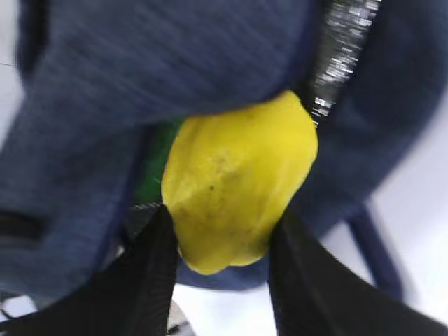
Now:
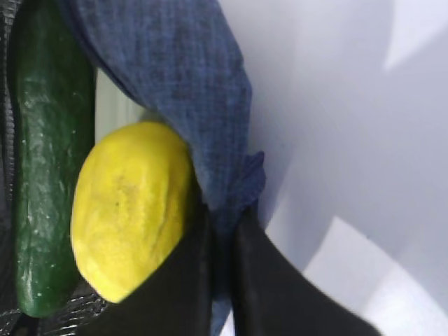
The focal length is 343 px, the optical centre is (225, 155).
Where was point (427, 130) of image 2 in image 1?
out of view
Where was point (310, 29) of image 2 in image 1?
out of view
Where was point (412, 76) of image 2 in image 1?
out of view
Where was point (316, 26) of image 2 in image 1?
out of view
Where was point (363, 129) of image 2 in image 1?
out of view
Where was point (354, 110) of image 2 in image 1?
out of view
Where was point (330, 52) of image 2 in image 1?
out of view
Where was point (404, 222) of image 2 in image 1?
out of view
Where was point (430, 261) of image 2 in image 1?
out of view
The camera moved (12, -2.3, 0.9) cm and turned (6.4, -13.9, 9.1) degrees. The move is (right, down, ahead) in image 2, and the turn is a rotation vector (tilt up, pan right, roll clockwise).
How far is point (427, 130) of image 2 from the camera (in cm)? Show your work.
In image 1: out of view, so can't triangulate
Estimated depth ≈ 9.5 cm
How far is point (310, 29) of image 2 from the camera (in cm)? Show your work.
In image 1: out of view, so can't triangulate
Estimated depth ≈ 12.9 cm
